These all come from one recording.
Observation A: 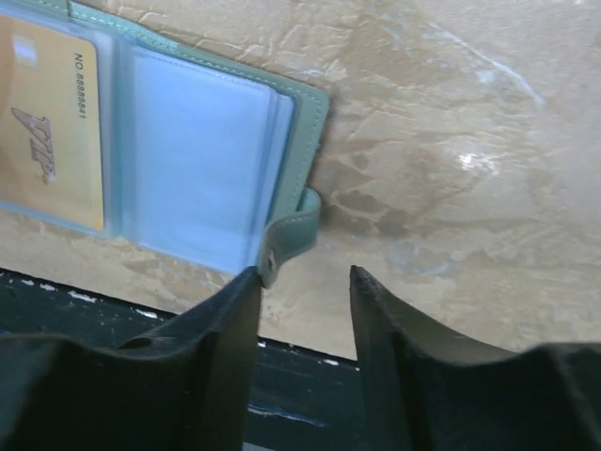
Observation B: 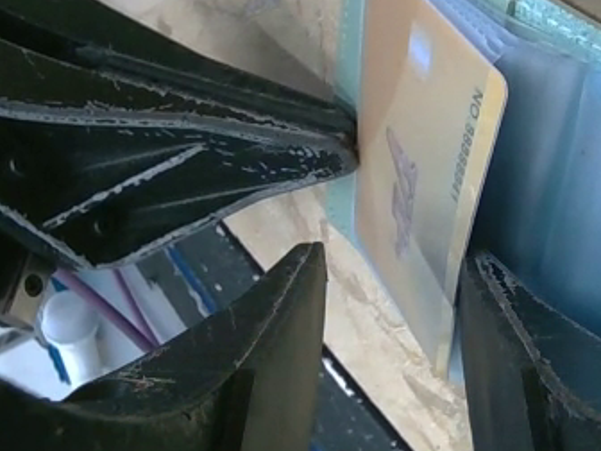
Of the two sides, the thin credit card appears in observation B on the right.
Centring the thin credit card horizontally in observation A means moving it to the right.
